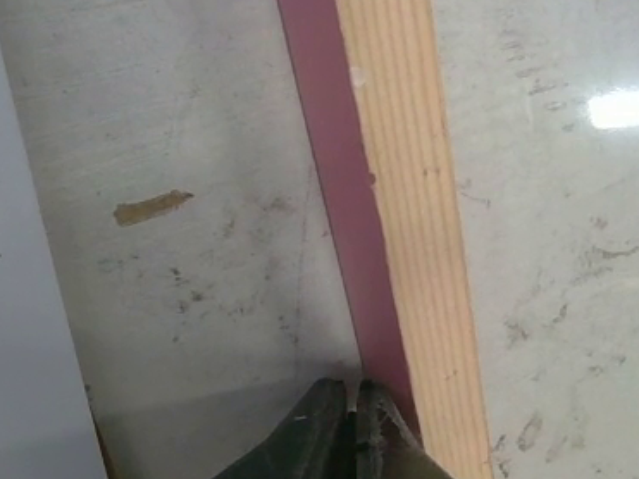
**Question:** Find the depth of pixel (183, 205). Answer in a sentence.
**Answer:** Judging by eye, pixel (183, 205) is 12.4 cm from the camera.

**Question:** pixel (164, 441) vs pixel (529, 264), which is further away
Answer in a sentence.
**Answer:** Of pixel (164, 441) and pixel (529, 264), the more distant from the viewpoint is pixel (529, 264).

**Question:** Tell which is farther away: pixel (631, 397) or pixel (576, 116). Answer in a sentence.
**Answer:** Of the two, pixel (631, 397) and pixel (576, 116), the farther is pixel (631, 397).

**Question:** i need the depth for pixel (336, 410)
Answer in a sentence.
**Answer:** The distance from the camera to pixel (336, 410) is 12.2 cm.

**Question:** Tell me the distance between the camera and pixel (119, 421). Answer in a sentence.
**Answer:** From the lens, pixel (119, 421) is about 12.9 cm away.

